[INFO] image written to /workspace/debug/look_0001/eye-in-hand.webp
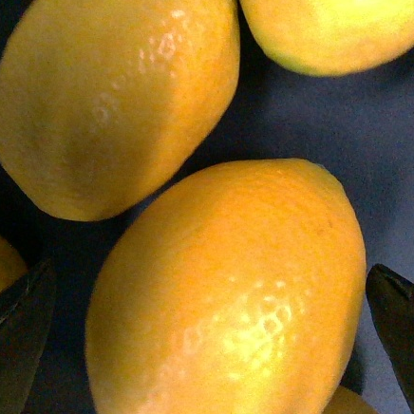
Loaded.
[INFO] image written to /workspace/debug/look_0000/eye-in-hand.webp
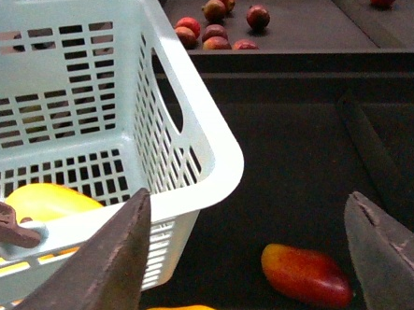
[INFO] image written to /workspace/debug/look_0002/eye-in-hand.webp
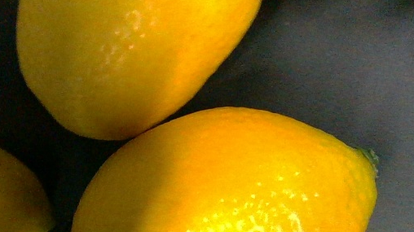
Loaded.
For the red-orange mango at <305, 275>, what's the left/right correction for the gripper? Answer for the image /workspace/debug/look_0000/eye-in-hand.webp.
Approximately 0.098 meters to the right.
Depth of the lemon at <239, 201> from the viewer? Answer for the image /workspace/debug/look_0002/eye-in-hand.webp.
Around 0.063 meters.
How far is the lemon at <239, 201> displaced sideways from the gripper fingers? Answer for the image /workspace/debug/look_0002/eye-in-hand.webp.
It comes to 0.005 meters to the right.
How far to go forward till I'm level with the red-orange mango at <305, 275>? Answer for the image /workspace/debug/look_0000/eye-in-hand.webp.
0.218 meters or so.
